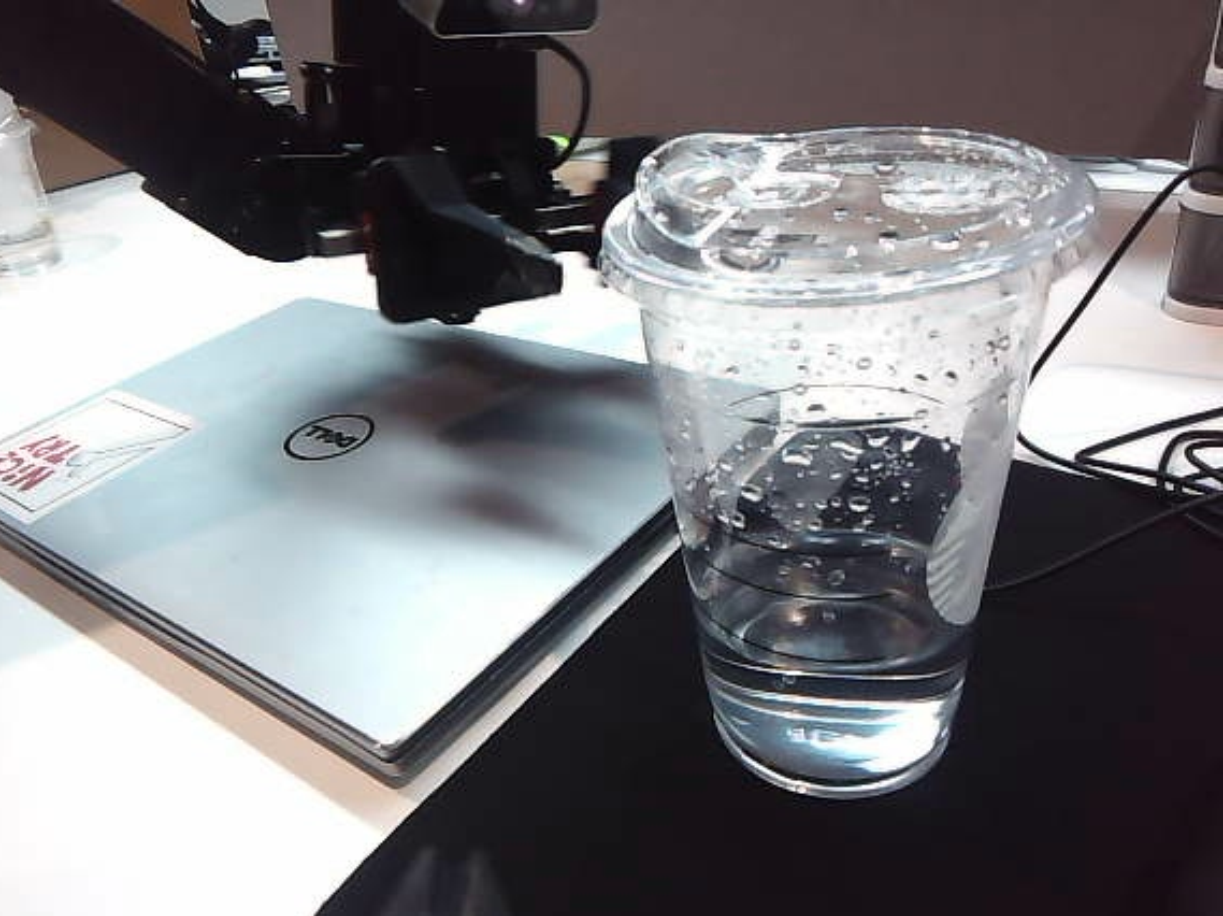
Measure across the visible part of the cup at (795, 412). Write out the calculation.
Physical size ≈ 14.7 cm
Endpoints: (713, 712), (874, 130)
Size in the image = √((874 - 713)² + (712 - 130)²) = 604 px
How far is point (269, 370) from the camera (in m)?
0.51
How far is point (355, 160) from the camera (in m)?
0.39
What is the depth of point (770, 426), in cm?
19.0
